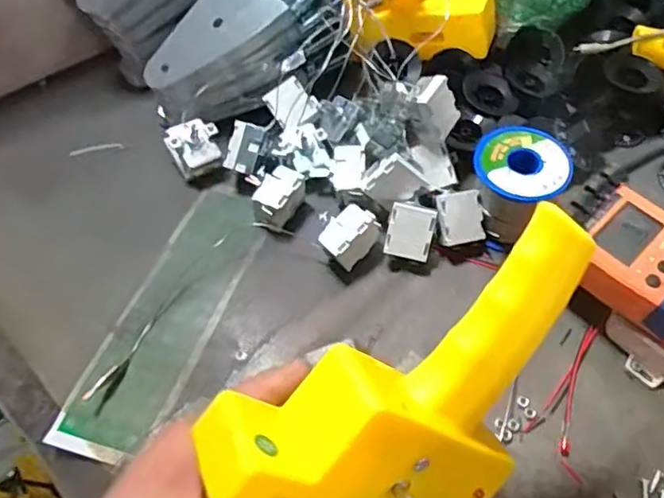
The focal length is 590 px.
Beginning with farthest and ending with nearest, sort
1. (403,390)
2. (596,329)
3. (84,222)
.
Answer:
(84,222) → (596,329) → (403,390)

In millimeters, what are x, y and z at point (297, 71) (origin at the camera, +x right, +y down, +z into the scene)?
(-25, -144, 493)

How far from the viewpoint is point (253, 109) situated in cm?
51.4

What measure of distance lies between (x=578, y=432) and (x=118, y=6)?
1.463 ft

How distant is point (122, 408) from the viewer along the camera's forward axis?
38.0 centimetres

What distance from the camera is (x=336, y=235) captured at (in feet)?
1.333

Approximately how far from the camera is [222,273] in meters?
0.418

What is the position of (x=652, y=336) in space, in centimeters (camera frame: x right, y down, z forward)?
(19.5, 5.4, 33.3)

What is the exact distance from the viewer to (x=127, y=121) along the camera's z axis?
0.508 metres

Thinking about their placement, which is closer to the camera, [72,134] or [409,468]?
[409,468]

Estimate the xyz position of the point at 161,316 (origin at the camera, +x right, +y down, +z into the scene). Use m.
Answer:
(-0.107, 0.044, 0.407)

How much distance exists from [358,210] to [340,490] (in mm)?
225

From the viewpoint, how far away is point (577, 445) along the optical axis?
33.5cm

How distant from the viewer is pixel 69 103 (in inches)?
20.60

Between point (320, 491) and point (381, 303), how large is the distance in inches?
7.75

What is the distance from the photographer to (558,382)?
1.174 ft

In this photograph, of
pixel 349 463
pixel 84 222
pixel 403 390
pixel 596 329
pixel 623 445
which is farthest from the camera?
pixel 84 222

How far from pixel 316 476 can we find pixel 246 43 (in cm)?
34.9

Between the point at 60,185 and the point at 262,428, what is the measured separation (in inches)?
12.98

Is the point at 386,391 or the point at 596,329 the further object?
the point at 596,329

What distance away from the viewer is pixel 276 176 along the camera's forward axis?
17.20 inches

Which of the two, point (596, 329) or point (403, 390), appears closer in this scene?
point (403, 390)

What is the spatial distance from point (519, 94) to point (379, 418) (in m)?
0.358
